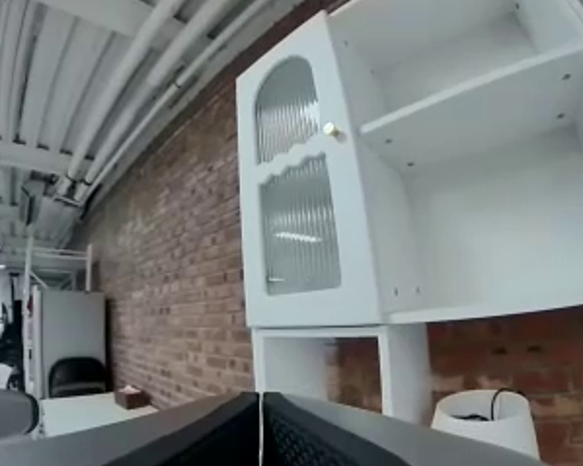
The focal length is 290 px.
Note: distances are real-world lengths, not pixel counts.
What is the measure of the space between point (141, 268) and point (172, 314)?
20.85 inches

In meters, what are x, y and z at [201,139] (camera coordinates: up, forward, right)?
(0.501, 1.481, -0.471)

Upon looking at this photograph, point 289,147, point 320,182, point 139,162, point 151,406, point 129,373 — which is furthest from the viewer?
point 139,162

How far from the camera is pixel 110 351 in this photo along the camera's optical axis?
6.587ft

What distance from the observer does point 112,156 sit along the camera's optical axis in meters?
2.007

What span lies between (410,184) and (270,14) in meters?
1.123

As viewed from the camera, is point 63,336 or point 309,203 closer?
point 309,203

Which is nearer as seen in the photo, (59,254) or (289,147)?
(289,147)

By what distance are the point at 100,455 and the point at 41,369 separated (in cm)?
243.6

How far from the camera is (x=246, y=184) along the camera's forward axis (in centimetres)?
66.0

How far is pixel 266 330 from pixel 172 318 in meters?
1.039

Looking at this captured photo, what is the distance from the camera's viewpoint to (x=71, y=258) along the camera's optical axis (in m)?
2.461

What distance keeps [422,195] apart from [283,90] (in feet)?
1.285

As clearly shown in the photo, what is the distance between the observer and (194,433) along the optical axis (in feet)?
0.235

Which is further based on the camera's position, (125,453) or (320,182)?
(320,182)

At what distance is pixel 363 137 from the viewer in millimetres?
509

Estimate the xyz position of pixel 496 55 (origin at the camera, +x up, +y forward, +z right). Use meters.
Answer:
(0.411, 0.554, 0.475)

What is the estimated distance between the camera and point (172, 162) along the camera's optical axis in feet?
5.464

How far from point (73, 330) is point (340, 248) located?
226.2cm

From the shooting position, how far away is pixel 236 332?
1.091 meters

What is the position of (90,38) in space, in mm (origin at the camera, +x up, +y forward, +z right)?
(1223, 1396, -1210)

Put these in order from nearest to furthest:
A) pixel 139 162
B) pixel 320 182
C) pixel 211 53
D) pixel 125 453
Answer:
1. pixel 125 453
2. pixel 320 182
3. pixel 211 53
4. pixel 139 162

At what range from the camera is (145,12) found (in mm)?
1268
